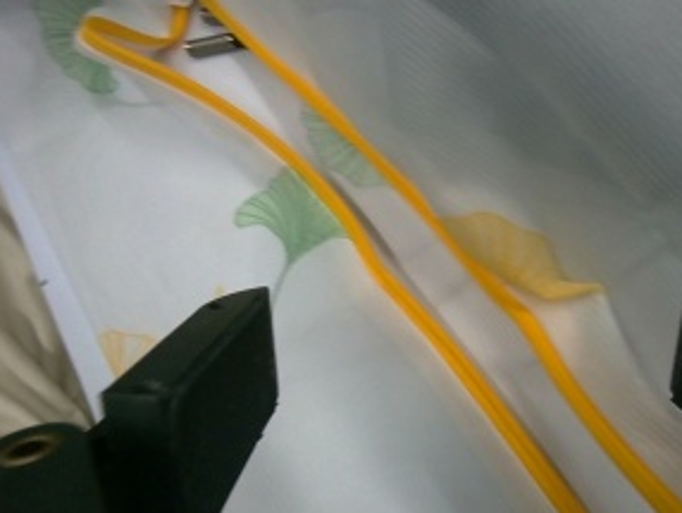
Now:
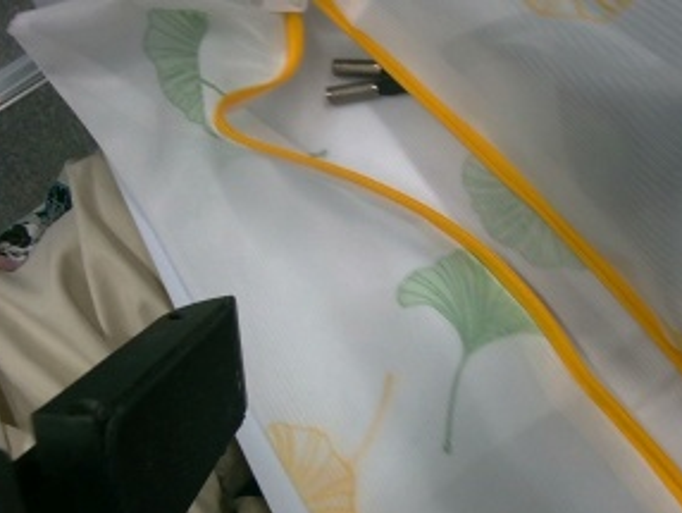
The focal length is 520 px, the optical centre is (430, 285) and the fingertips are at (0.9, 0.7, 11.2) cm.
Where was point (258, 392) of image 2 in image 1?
[98, 305]
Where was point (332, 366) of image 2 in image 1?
[169, 282]
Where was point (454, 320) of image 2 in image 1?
[281, 235]
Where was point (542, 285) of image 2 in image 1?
[362, 202]
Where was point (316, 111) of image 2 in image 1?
[180, 64]
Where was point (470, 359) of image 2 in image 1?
[291, 268]
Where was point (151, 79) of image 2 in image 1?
[32, 31]
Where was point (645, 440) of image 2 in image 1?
[438, 328]
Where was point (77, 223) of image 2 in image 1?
out of view
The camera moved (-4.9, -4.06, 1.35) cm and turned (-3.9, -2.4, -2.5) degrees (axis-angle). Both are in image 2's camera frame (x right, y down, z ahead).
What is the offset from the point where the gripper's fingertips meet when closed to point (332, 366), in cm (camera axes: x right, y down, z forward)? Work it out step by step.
In image 1: (169, 282)
Lens distortion: small
Corrected for the turn = (169, 282) rotated by (3.9, 2.4, 2.5) degrees = (196, 236)
Disparity in x = 196 - 332 = -136 px
Pixels from centre = 196 - 430 = -234 px
Depth = (focal length * move right - pixels from centre * move ahead) / disparity = (520 * (-4.9) - (-234) * 1.35) / (-136) = (-2548 - (-315.9)) / (-136) = -2232.1 / (-136) = 16.4 cm
Right of the camera = (x - centre x) * depth / focal length = (332 - 430) * 16.4 / 520 = -3.1 cm
Down from the camera = (y - centre y) * depth / focal length = (366 - 285) * 16.4 / 520 = 2.6 cm
From the fingertips = (right, down, depth) - fingertips = (-3.1, 2.6, 16.4) - (0.9, 0.7, 11.2) = (-4.0, 1.9, 5.2) cm
Between the fingers? no
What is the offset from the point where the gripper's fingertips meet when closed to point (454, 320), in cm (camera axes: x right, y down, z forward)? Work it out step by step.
In image 1: (281, 235)
Lens distortion: small
Corrected for the turn = (281, 235) rotated by (3.9, 2.4, 2.5) degrees = (306, 194)
Disparity in x = 306 - 454 = -148 px
Pixels from centre = 306 - 430 = -124 px
Depth = (focal length * move right - pixels from centre * move ahead) / disparity = (520 * (-4.9) - (-124) * 1.35) / (-148) = (-2548 - (-167.4)) / (-148) = -2380.6 / (-148) = 16.1 cm
Right of the camera = (x - centre x) * depth / focal length = (454 - 430) * 16.1 / 520 = 0.7 cm
Down from the camera = (y - centre y) * depth / focal length = (320 - 285) * 16.1 / 520 = 1.1 cm
From the fingertips = (right, down, depth) - fingertips = (0.7, 1.1, 16.1) - (0.9, 0.7, 11.2) = (-0.2, 0.4, 4.9) cm
Between the fingers? no
